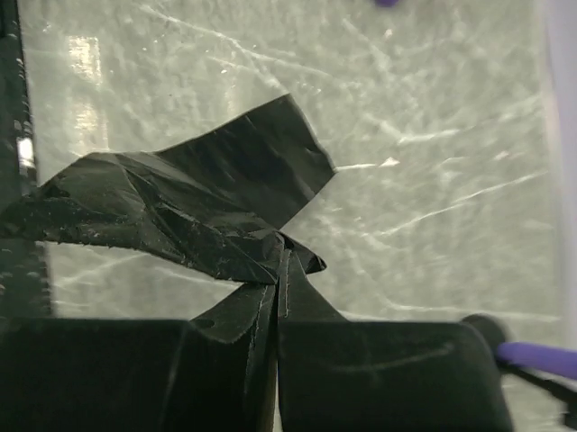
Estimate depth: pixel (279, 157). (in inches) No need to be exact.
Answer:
around 17 inches
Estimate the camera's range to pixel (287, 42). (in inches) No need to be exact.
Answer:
around 17 inches
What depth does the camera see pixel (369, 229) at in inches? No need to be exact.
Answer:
around 19 inches
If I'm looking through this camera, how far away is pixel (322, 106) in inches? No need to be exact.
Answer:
around 18 inches
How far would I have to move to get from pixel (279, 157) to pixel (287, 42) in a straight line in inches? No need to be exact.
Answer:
around 6 inches
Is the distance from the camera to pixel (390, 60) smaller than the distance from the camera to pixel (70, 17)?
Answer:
no
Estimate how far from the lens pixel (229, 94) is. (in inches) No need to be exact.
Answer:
around 17 inches
